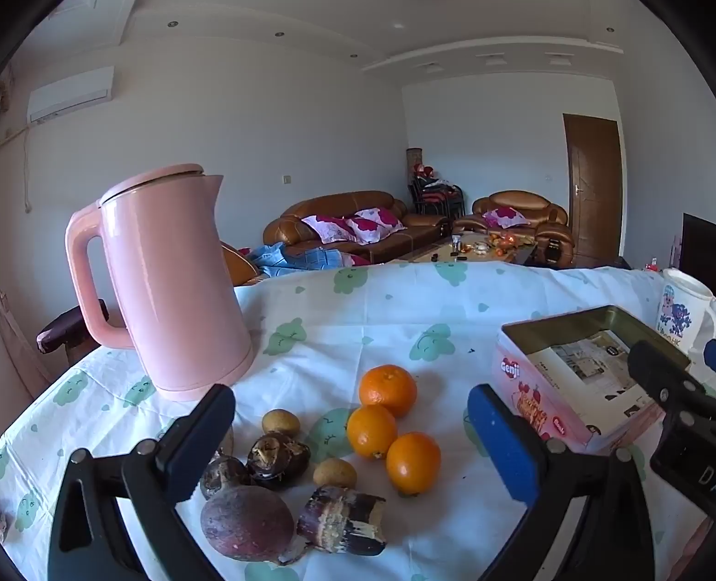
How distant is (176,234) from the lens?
0.708 ft

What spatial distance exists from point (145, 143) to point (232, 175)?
0.92m

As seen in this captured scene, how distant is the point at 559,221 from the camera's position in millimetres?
2895

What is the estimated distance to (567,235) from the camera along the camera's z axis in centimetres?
251.2

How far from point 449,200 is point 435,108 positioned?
5.538 ft

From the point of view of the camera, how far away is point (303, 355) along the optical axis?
0.30 m

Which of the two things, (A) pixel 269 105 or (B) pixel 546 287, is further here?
(A) pixel 269 105

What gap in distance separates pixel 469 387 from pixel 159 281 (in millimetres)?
302

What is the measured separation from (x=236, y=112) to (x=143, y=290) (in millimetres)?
2752

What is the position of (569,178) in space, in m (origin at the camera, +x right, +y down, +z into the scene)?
(3.028, -1.644, 2.941)

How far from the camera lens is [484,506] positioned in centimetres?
12.2

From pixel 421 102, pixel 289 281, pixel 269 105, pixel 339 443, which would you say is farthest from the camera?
pixel 421 102

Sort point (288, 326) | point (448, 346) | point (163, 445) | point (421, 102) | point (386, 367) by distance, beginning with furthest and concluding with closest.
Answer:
point (421, 102), point (288, 326), point (448, 346), point (386, 367), point (163, 445)

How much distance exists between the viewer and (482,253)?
175.7 cm

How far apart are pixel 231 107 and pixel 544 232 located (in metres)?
3.52

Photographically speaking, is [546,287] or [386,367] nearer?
[386,367]

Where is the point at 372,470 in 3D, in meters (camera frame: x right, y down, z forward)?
(0.011, 0.122, 0.163)

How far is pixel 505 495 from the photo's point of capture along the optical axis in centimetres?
12.6

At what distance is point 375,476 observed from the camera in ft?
0.52

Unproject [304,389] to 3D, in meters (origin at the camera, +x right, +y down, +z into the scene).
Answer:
(-0.051, 0.093, 0.251)

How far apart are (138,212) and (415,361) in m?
0.31

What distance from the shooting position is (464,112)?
3.53 meters

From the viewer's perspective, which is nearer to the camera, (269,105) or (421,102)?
(269,105)
